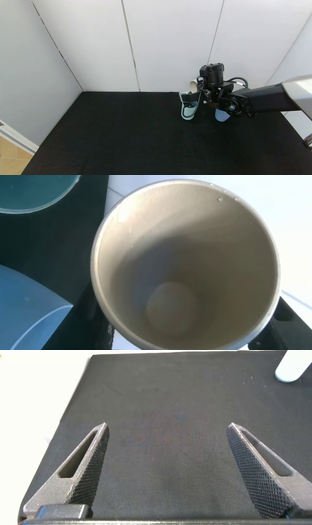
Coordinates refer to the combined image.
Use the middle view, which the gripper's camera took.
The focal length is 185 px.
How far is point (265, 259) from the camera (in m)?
0.081
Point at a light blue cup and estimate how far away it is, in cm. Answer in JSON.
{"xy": [17, 319], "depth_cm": 15.1}
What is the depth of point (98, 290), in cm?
6.7
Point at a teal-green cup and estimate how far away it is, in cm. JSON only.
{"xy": [29, 189], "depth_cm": 10.0}
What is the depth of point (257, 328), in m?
0.064
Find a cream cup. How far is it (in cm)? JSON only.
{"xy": [188, 268], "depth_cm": 13.3}
